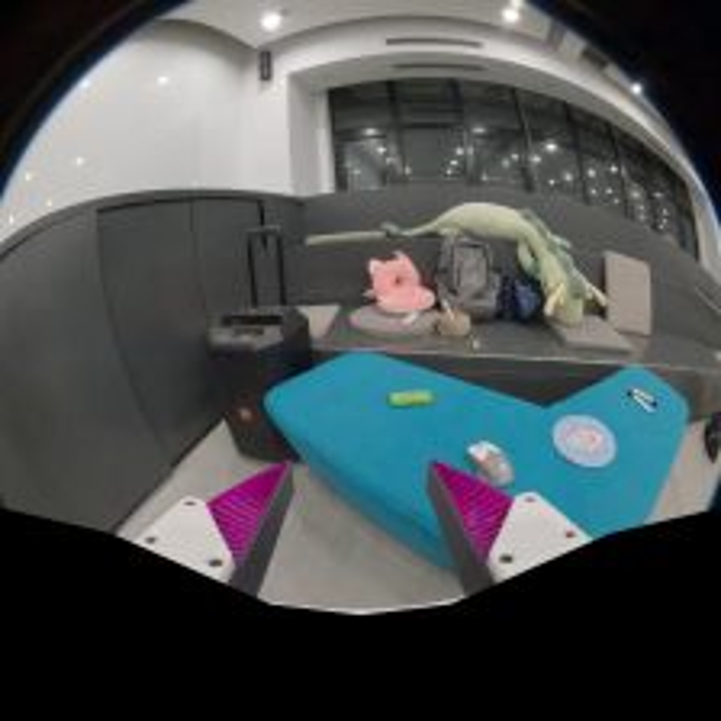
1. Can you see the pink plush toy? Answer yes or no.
Yes.
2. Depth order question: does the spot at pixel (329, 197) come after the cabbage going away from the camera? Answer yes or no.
Not in view.
